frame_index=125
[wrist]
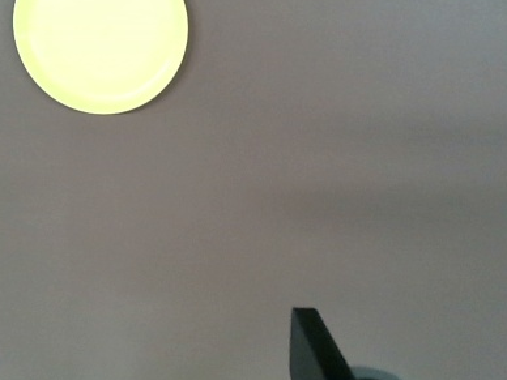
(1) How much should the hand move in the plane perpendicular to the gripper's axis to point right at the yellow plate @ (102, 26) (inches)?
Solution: The offset is 2.8 inches left and 5.2 inches up.
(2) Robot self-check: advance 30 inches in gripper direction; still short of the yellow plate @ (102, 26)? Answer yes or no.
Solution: no
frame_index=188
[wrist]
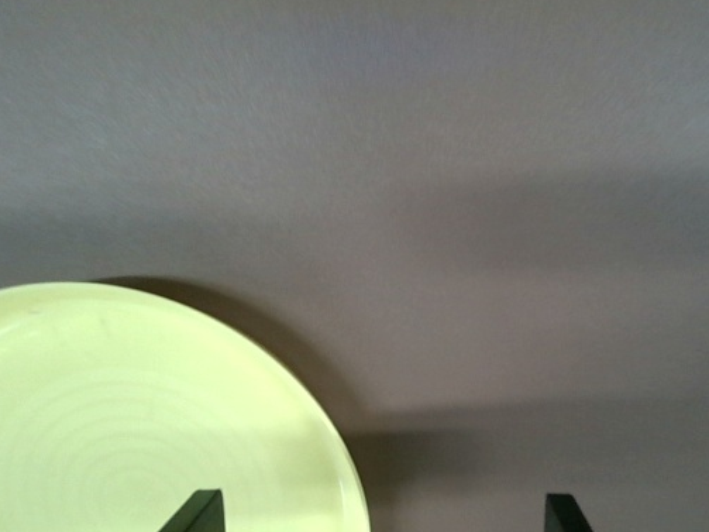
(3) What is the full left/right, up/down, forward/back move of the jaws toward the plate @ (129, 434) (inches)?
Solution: Shift 3.7 inches left, 0.4 inches up and 1.3 inches forward.
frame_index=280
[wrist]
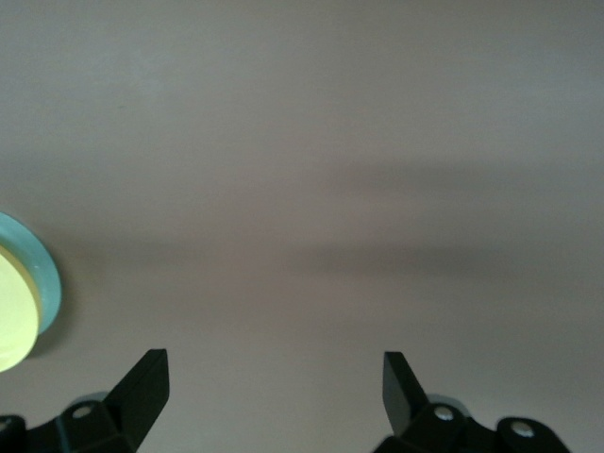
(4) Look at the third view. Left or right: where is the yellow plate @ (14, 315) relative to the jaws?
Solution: The yellow plate @ (14, 315)? left.
